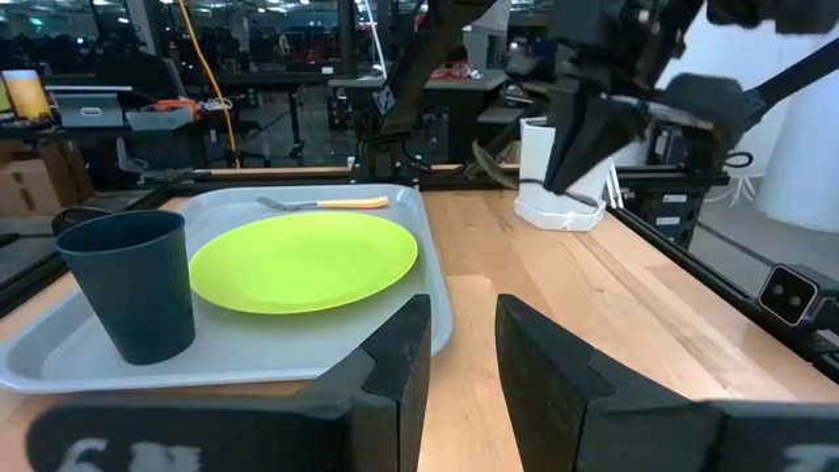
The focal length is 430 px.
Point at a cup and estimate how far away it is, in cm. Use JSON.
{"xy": [129, 274], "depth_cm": 29.5}
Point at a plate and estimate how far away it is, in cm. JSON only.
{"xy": [298, 262], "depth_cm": 48.9}
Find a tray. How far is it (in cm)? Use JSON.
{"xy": [252, 348], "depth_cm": 35.4}
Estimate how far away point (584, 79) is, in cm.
32.1
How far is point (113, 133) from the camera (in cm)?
177.2
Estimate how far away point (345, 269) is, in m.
0.47
